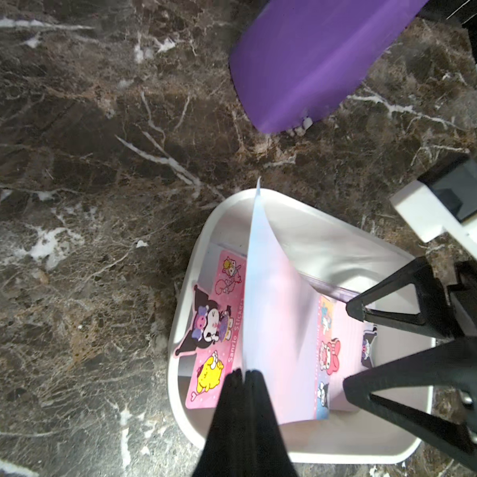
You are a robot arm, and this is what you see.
how much distance between gripper fingers and the white storage box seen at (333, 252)
Measure in metres. 0.202
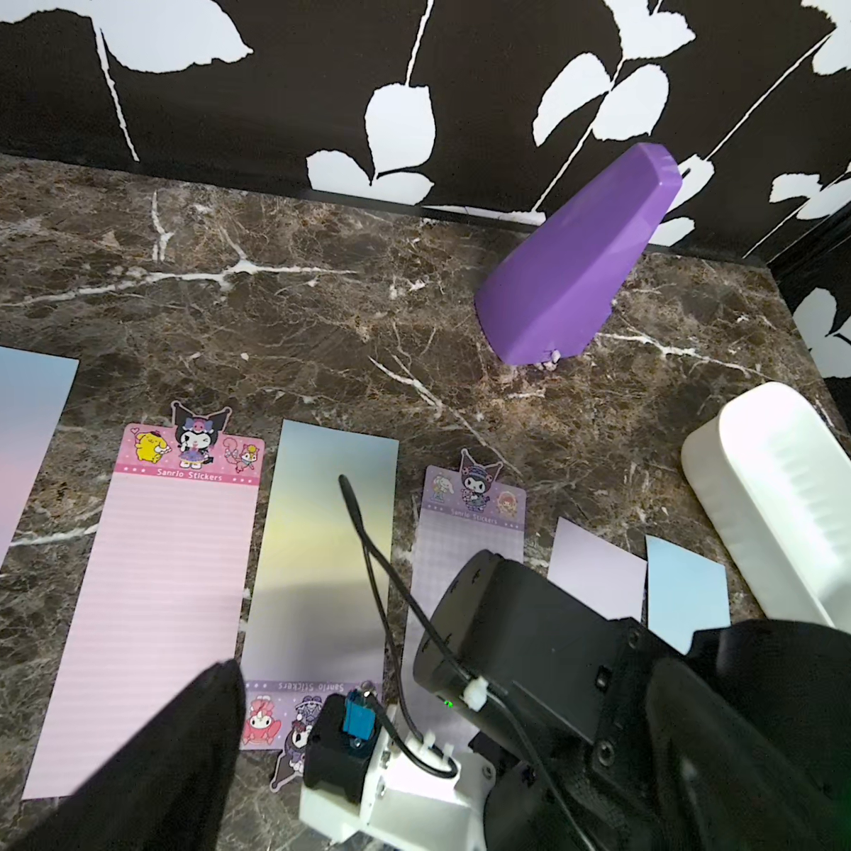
how much distance between gripper fingers and the pink lined sheet seen at (159, 601)
Measure in metres. 0.282
